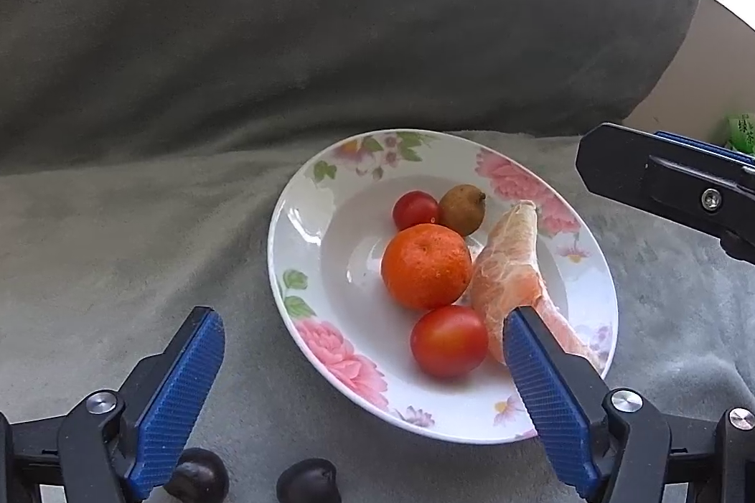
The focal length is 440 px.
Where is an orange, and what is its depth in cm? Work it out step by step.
Position in the image: (426, 267)
Endpoints: (382, 278), (469, 254)
Span in the image = sqrt((469 - 382)^2 + (278 - 254)^2) = 90 px
Actual span: about 4.0 cm
Distance from the camera = focal length * actual span / span in the image = 440 * 4.0 / 90 = 19.6 cm
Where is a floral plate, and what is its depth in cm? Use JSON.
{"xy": [330, 231], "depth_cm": 21.3}
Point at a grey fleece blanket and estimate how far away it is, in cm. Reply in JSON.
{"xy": [166, 4], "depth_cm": 20.4}
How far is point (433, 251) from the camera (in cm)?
18.8
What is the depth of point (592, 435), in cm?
6.4
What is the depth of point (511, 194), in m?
0.254
